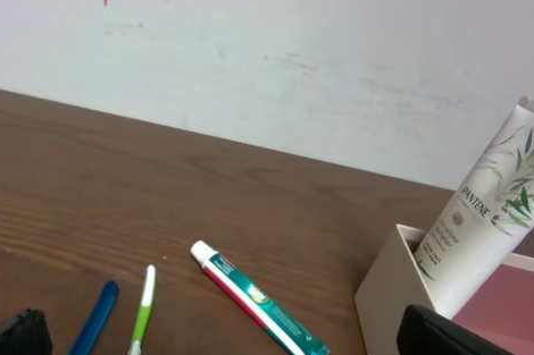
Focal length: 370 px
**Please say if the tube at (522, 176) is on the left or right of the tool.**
Right

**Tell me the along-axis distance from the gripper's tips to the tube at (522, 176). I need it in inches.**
Roughly 5.5 inches

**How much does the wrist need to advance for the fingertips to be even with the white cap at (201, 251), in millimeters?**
Roughly 214 millimeters

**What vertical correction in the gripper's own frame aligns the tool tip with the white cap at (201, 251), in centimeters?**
Down 12.4 centimeters

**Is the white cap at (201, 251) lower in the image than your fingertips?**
No

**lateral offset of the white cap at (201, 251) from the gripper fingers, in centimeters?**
Left 1.3 centimeters

